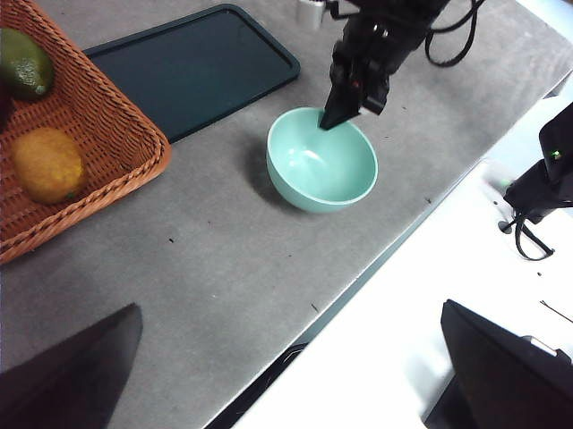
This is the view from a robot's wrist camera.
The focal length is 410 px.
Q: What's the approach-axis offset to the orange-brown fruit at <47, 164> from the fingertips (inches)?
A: 9.5 inches
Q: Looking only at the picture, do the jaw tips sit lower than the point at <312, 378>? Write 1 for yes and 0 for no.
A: 0
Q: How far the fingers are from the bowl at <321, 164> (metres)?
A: 0.368 metres
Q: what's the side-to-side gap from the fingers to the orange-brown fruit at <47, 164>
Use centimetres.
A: 21.3 centimetres to the left
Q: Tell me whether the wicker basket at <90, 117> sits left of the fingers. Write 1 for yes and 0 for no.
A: 1
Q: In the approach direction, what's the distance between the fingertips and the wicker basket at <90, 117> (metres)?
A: 0.329 metres
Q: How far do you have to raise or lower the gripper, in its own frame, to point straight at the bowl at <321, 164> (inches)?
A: 1.6 inches down
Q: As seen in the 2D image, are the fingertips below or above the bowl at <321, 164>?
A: below
